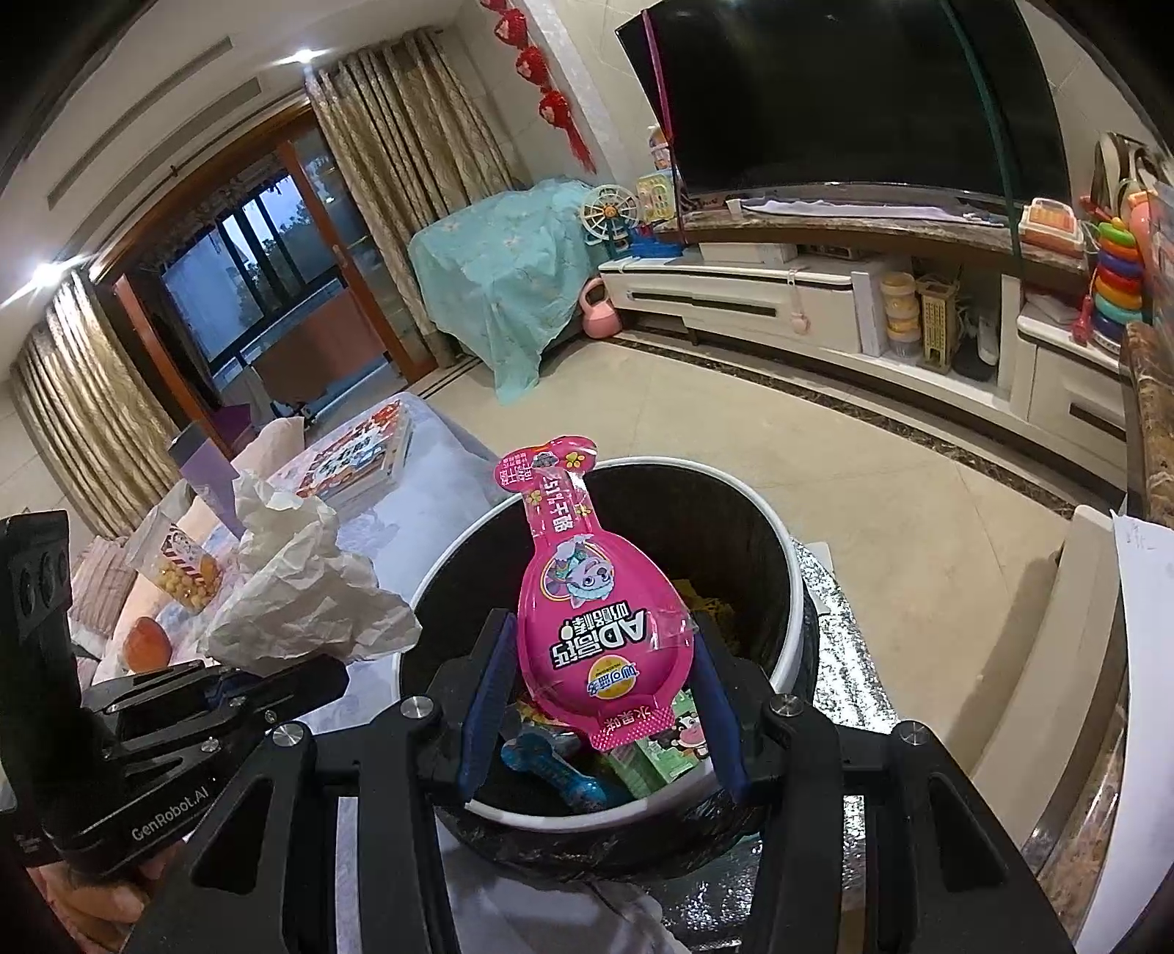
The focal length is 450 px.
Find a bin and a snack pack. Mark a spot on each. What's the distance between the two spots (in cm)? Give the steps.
Bin: at (793, 609), depth ≈ 14.9 cm
Snack pack: at (599, 624), depth ≈ 10.6 cm
Offset across the image ≈ 7.1 cm
Depth offset = 14.9 - 10.6 = 4.3 cm
Total distance = √(offset across the image² + depth offset²) = √(7.1² + 4.3²) = 8.3 cm
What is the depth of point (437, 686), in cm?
8.4
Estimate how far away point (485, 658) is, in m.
0.092
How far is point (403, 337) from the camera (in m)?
2.490
